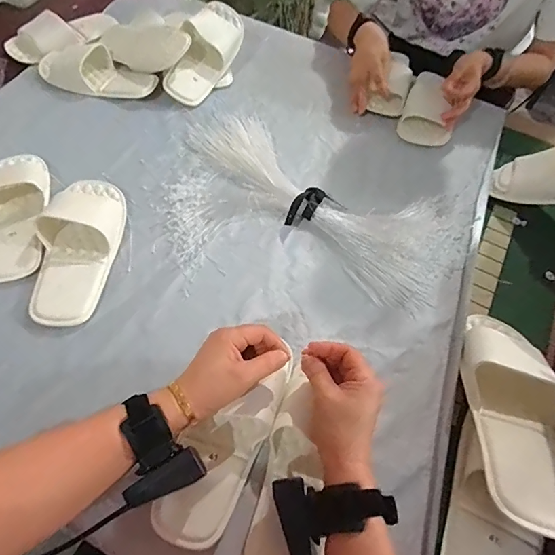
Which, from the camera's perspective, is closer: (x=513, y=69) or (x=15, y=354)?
(x=15, y=354)

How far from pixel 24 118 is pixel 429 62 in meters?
0.865

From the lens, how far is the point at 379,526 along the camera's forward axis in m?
0.348

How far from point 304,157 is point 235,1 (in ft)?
3.562

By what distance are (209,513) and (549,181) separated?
658mm

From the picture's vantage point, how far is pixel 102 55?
0.798 m

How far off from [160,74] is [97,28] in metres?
0.281

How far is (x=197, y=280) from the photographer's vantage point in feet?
1.884

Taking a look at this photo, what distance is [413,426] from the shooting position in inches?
19.28

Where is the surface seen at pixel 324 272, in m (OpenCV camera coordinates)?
(0.067, -0.007, 0.602)

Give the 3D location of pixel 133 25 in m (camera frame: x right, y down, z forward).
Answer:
(-0.291, -0.509, 0.854)

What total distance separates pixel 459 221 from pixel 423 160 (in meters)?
0.161

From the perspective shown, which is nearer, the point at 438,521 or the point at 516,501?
the point at 516,501

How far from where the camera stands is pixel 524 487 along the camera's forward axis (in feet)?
1.319

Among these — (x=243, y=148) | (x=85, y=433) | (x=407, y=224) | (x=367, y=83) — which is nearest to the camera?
(x=85, y=433)

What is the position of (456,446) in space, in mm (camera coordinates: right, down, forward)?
(203, 190, 478)

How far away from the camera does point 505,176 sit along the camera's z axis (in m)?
0.704

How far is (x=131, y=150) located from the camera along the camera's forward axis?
70.7cm

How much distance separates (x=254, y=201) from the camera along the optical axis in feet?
2.145

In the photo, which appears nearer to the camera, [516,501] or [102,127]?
[516,501]

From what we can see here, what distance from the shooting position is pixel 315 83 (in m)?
0.856

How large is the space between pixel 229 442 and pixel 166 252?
0.276 metres

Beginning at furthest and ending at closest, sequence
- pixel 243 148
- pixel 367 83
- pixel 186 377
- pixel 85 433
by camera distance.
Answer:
pixel 367 83, pixel 243 148, pixel 186 377, pixel 85 433
